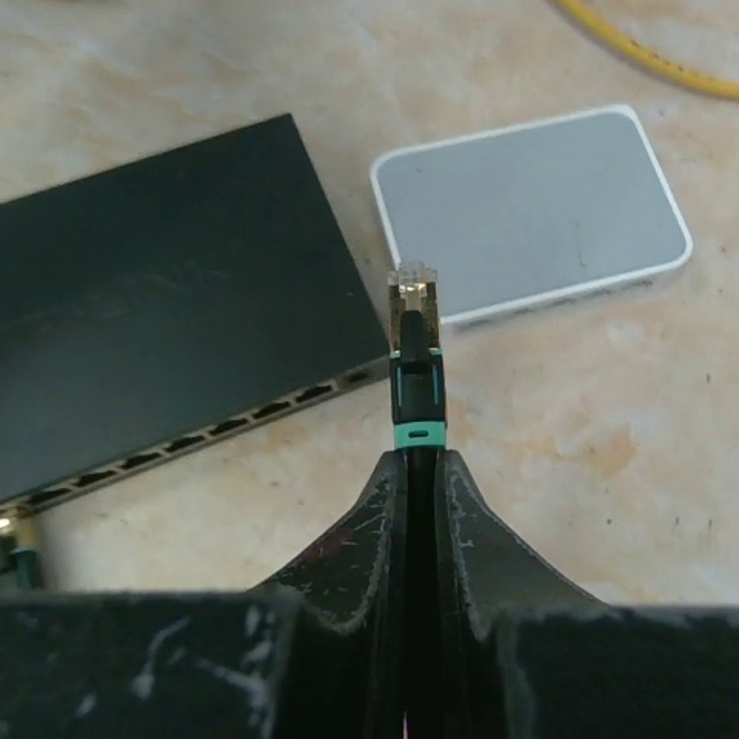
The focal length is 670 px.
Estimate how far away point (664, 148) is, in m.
0.272
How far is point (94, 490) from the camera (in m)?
0.218
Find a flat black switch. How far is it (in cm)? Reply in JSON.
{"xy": [83, 293], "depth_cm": 21.3}
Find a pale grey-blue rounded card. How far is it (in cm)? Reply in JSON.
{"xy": [530, 208], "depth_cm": 23.5}
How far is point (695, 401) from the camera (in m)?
0.239
